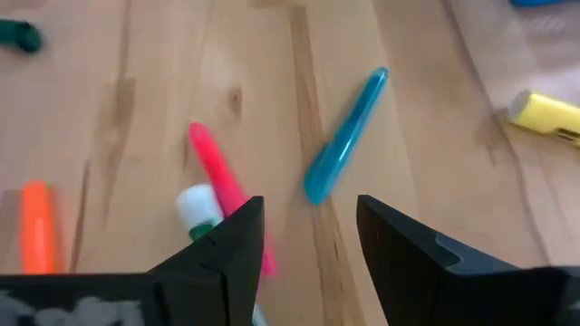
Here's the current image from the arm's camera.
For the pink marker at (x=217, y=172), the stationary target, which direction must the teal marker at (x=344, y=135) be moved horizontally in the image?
left
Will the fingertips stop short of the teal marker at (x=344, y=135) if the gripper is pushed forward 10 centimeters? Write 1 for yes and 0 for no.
0
